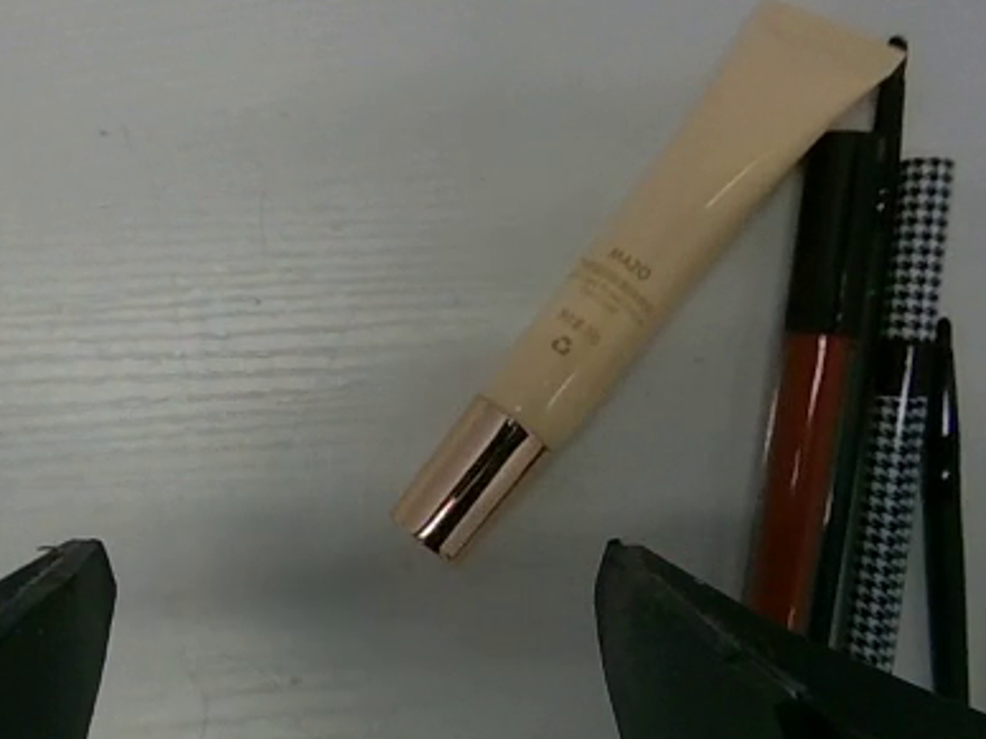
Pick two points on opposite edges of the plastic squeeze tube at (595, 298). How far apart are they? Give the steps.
Real size: about 12.8 cm
Edge pixels: (396, 518), (844, 26)
Apparent size = sqrt((844 - 396)^2 + (518 - 26)^2) = 665 px
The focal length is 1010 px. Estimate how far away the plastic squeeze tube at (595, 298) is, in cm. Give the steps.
Depth = focal length * real size / apparent size = 1010 * 12.8 / 665 = 19.4 cm
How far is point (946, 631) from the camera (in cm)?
19.2
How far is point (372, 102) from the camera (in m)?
0.197
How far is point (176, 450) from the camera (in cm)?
20.1
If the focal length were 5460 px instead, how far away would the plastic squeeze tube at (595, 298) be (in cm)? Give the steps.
Depth = focal length * real size / apparent size = 5460 * 12.8 / 665 = 105.1 cm
